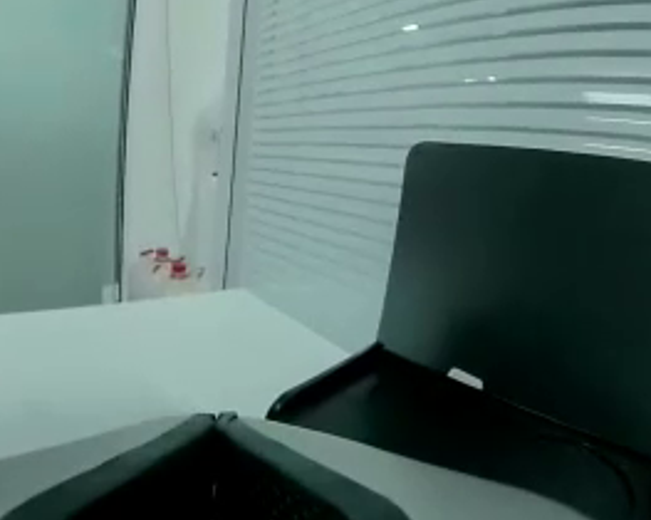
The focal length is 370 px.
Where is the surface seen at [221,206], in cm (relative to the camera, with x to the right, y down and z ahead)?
(-18.5, -9.6, 65.0)

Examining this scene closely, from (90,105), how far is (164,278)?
708mm

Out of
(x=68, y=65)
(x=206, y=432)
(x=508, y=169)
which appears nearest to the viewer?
(x=206, y=432)

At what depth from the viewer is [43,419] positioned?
22.5 centimetres

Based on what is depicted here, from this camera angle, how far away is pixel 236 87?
0.591 m

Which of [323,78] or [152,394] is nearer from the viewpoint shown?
[152,394]

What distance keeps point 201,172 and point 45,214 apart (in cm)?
60.4

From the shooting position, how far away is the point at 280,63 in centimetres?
51.0

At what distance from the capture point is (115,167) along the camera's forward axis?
3.944ft

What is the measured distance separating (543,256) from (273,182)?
0.380 meters

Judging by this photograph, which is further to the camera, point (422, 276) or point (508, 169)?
point (422, 276)

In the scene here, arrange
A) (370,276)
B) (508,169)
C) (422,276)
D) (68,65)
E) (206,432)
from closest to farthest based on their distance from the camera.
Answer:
(206,432) < (508,169) < (422,276) < (370,276) < (68,65)

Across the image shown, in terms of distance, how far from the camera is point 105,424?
244 millimetres

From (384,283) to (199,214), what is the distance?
1.037 meters

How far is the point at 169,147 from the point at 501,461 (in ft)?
4.305

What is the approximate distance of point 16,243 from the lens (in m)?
1.039

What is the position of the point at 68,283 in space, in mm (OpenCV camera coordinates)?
(-965, 108, 1200)

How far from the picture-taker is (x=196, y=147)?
1.205m

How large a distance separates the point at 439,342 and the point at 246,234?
1.214 feet

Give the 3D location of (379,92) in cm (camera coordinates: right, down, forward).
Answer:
(6.6, -18.2, 40.1)

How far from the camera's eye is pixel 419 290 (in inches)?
13.88

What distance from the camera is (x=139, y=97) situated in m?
1.141

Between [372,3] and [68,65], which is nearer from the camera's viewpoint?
[372,3]
